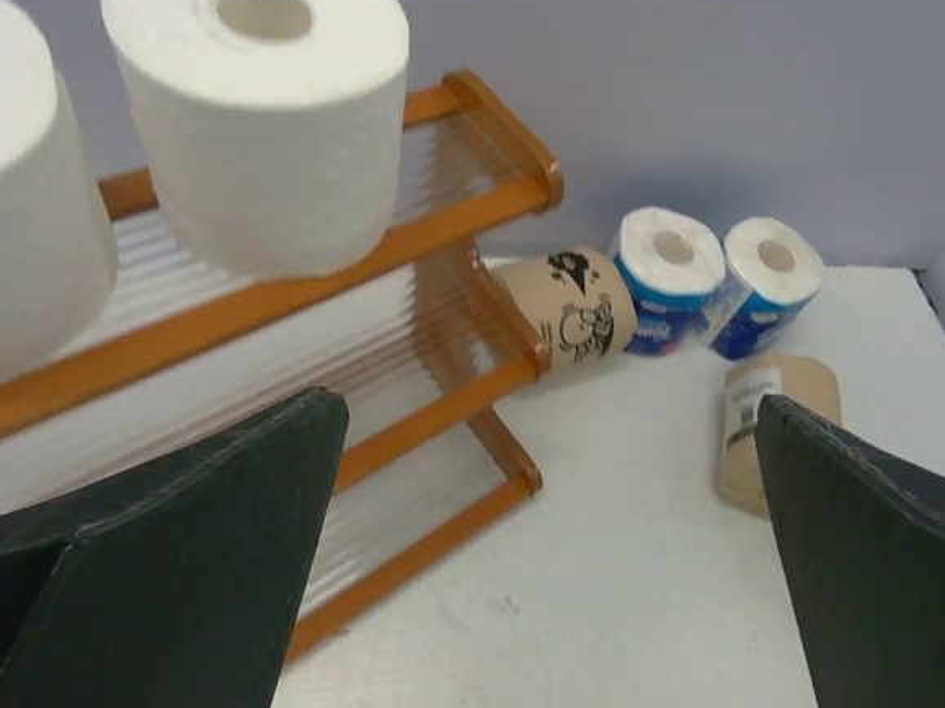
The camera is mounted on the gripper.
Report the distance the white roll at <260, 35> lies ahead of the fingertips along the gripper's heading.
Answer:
18.7 centimeters
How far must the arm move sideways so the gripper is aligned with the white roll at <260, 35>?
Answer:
Left: 12.3 centimeters
